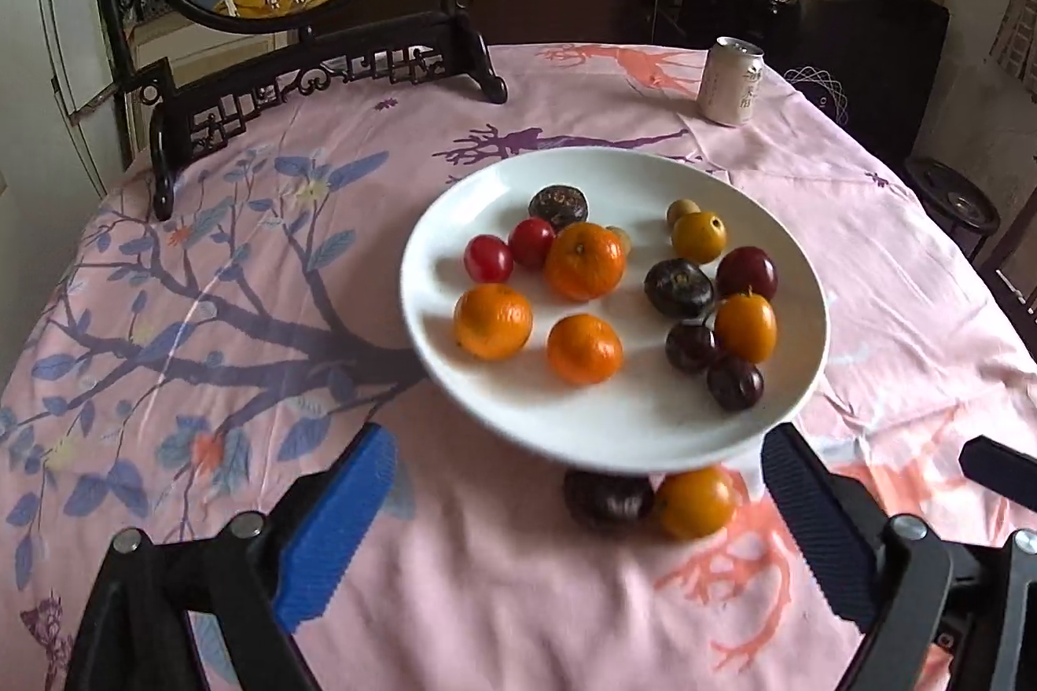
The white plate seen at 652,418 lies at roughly 239 millimetres from the camera.
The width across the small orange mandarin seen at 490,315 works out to 39 millimetres.
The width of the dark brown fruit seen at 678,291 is 41 millimetres.
